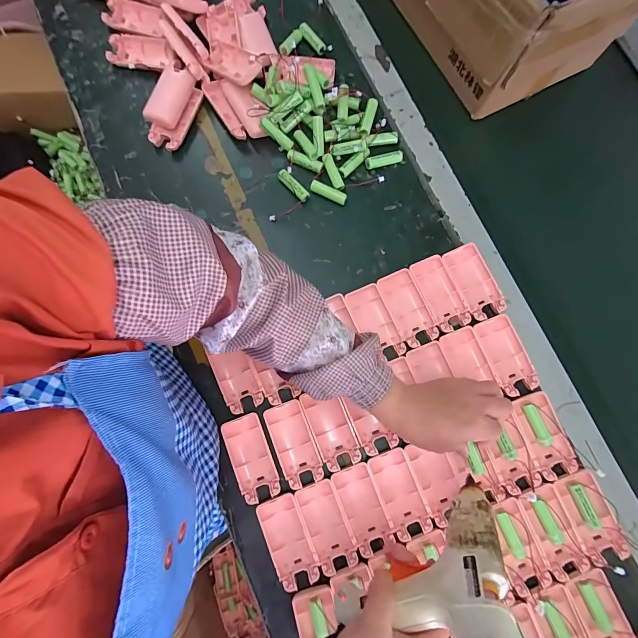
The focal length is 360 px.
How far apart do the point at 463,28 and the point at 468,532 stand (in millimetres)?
573

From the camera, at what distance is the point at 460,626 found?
0.268 meters

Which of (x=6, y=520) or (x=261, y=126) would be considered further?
(x=261, y=126)

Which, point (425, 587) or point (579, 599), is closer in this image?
point (425, 587)

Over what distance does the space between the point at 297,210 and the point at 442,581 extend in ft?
1.391

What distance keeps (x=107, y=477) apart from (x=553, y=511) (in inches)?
17.64

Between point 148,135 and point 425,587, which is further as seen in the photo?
point 148,135

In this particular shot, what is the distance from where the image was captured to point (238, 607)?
28.90 inches

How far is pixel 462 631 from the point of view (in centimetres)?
26.6

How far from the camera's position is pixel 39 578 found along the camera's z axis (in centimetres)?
17.3

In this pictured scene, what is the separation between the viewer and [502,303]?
0.444m

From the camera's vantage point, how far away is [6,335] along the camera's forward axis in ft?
0.537

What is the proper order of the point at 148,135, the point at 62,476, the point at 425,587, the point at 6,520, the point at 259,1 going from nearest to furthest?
1. the point at 6,520
2. the point at 62,476
3. the point at 425,587
4. the point at 148,135
5. the point at 259,1

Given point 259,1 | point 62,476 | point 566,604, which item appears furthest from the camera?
point 259,1

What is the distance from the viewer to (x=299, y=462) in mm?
424

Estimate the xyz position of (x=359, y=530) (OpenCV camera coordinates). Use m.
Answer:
(0.046, 0.240, 0.409)

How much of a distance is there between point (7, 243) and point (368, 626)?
348 mm

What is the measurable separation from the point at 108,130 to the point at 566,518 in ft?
2.483

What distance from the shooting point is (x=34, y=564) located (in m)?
0.167

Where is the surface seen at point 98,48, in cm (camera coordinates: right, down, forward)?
(-32.0, -39.3, 52.5)

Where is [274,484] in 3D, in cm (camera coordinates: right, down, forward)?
(-5.0, 18.8, 40.9)

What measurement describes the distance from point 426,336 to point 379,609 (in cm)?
27.2

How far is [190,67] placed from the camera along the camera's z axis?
1.566 ft
